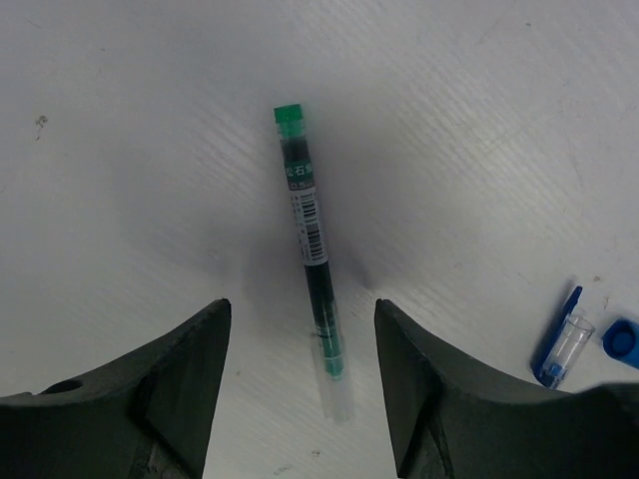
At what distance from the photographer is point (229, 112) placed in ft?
0.453

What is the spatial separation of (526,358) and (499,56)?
12.4 centimetres

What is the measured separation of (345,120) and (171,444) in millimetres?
110

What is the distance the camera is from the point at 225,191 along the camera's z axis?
0.149m

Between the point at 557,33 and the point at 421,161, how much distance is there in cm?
5.7

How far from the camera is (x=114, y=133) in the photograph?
0.143 m

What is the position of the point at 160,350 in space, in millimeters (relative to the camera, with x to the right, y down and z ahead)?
(-41, 27, 95)

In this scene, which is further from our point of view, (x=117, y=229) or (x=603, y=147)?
(x=117, y=229)

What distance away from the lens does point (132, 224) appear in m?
0.156

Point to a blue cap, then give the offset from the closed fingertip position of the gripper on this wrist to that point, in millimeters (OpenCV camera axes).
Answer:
[621,340], offset (130, 16, 10)

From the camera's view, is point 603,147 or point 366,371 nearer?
point 603,147

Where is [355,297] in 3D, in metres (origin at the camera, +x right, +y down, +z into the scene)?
(0.013, 0.023, 0.163)

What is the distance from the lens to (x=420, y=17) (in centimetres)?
12.3

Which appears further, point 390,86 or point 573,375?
point 573,375

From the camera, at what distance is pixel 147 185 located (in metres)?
0.150

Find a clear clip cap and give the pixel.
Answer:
(559, 344)

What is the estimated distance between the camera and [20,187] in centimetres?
15.4

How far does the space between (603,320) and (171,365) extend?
167 millimetres

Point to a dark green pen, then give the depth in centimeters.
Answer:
(311, 250), 14.7 centimeters

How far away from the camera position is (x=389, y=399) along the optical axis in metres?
0.121
